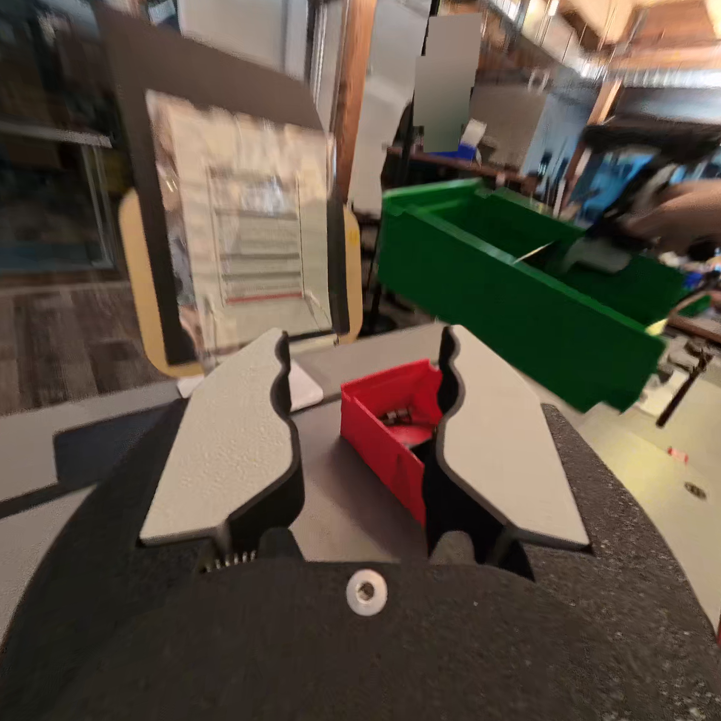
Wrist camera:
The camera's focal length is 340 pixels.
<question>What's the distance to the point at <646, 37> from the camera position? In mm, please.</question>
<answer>4304 millimetres</answer>
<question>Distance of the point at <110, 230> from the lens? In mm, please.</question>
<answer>2747 millimetres</answer>
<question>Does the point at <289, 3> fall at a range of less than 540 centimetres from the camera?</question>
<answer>Yes</answer>
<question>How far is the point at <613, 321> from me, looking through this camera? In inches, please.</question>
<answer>9.9 inches</answer>
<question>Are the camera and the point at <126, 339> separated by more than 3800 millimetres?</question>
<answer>No</answer>
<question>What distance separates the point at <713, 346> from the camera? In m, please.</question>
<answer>1.456 metres</answer>
